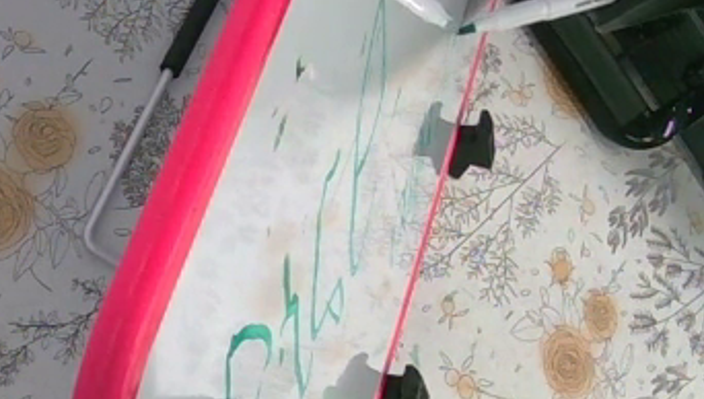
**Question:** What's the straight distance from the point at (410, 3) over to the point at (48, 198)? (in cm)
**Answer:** Around 19.3 centimetres

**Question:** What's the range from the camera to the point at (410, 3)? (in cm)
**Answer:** Around 22.2 centimetres

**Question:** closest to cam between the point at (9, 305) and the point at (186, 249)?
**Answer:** The point at (186, 249)

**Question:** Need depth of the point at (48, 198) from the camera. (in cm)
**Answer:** Around 35.1 centimetres

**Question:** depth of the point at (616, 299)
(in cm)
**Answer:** Around 54.7 centimetres

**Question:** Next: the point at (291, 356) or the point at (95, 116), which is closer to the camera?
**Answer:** The point at (291, 356)

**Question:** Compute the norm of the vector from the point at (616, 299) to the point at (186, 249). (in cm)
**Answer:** Around 48.3 centimetres

